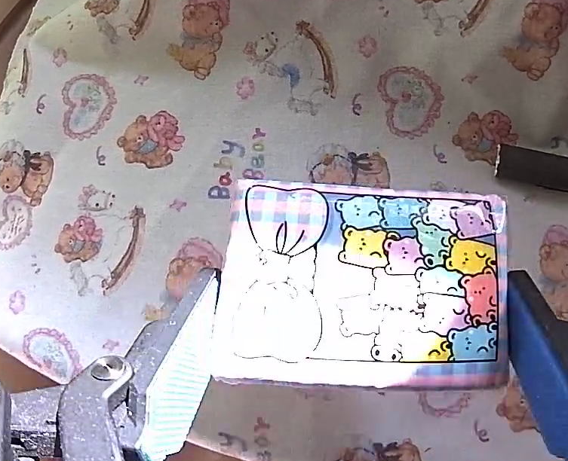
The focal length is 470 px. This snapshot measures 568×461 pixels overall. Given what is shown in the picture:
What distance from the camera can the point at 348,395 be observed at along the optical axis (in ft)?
0.586

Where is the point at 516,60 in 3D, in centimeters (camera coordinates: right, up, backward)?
(10.9, 7.9, -18.8)

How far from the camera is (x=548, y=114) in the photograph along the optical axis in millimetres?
201

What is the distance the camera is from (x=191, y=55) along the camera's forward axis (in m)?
0.224

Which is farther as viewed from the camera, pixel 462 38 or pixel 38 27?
pixel 38 27

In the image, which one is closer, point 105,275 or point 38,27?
point 105,275

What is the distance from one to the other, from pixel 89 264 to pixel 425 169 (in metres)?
0.165

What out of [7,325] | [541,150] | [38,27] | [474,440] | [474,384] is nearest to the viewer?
[474,384]

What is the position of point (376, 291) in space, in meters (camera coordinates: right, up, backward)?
(0.021, -0.015, -0.107)

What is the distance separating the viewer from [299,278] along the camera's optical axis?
0.361 feet

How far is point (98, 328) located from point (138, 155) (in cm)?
8.5

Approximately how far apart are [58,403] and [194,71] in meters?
0.187

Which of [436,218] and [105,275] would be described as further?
[105,275]

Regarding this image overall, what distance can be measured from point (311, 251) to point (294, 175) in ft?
0.354

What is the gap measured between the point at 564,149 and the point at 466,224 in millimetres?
147

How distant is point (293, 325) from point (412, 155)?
0.456 feet

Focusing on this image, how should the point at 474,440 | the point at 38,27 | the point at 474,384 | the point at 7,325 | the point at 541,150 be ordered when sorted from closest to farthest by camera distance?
the point at 474,384
the point at 474,440
the point at 7,325
the point at 541,150
the point at 38,27

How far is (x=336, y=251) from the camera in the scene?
11.1 cm

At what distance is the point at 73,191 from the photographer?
21.4 centimetres

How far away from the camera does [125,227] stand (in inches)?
8.15

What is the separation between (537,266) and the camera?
195 millimetres

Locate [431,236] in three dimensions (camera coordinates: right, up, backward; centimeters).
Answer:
(3.6, -0.2, -11.0)

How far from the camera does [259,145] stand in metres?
0.220
